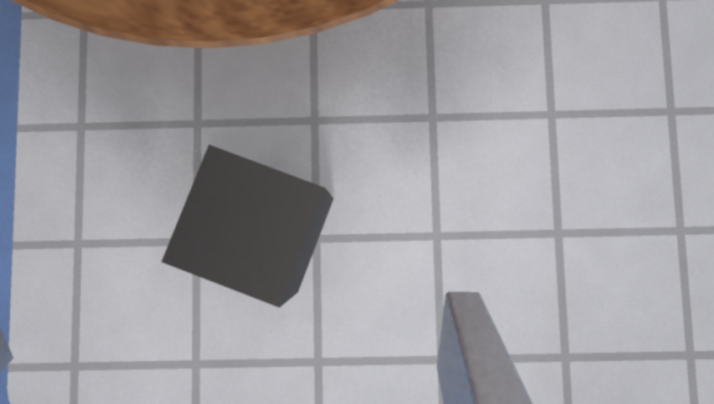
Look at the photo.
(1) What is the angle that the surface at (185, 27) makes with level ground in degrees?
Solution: 45
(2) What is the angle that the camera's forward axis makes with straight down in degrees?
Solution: 5
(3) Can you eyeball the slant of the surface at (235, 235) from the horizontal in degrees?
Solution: 0
